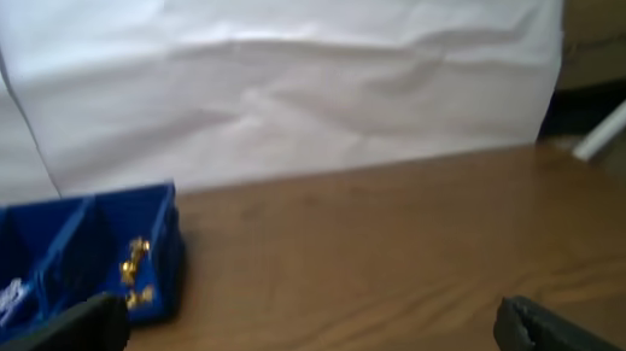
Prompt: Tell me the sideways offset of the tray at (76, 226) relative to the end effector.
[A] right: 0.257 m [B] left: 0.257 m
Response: [B]

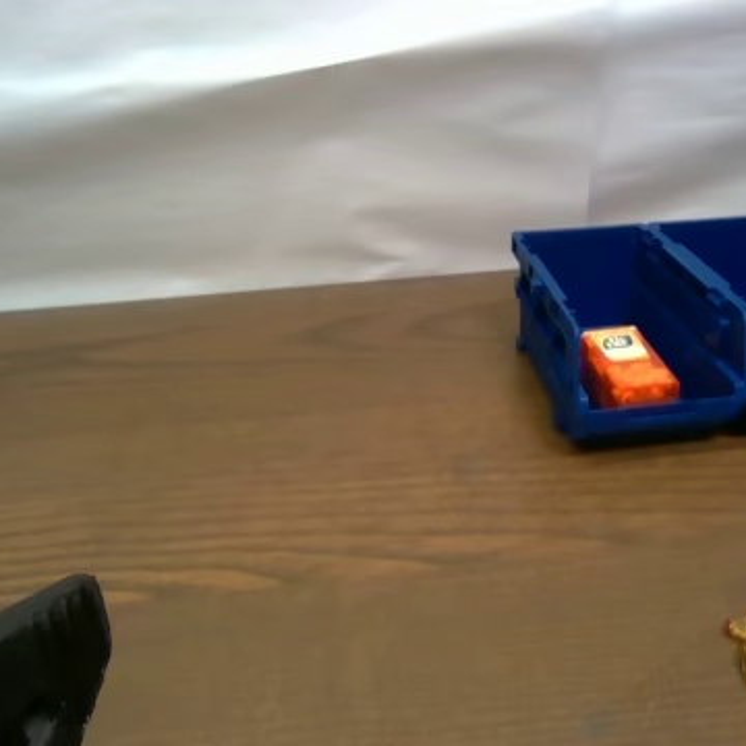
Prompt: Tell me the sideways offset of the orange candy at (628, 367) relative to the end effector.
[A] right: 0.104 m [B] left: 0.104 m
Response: [A]

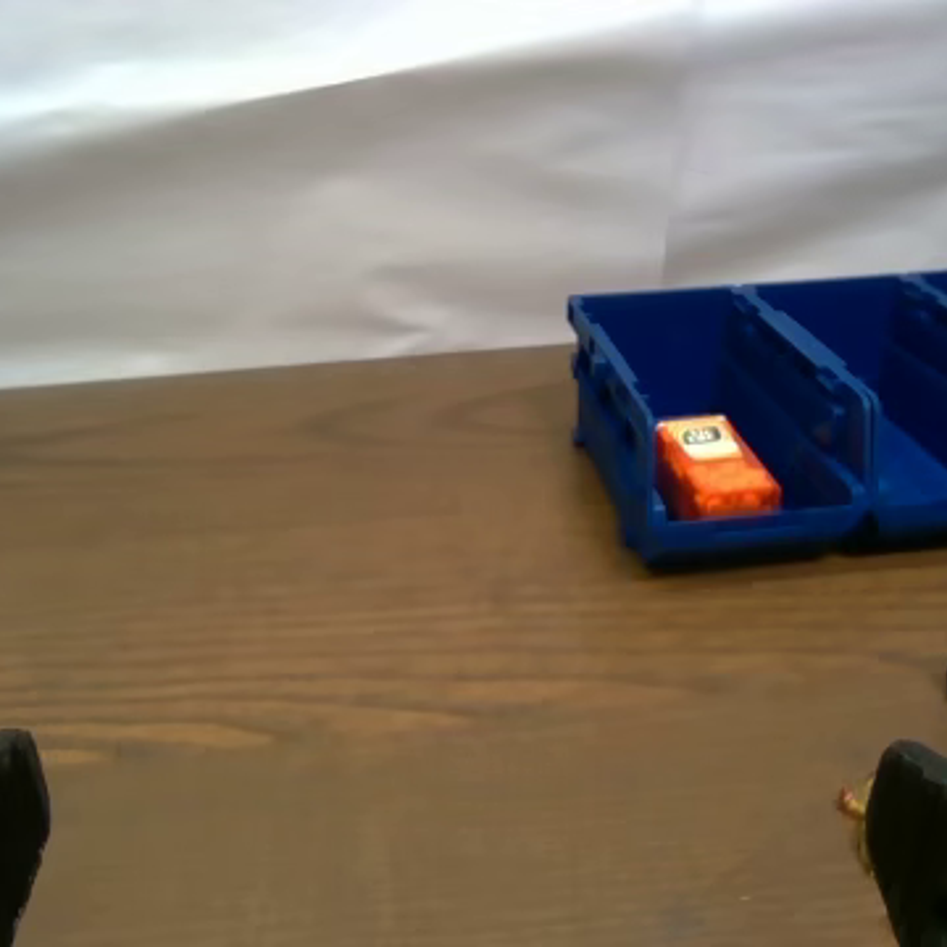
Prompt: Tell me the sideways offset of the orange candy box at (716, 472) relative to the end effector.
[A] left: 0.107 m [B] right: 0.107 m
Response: [B]

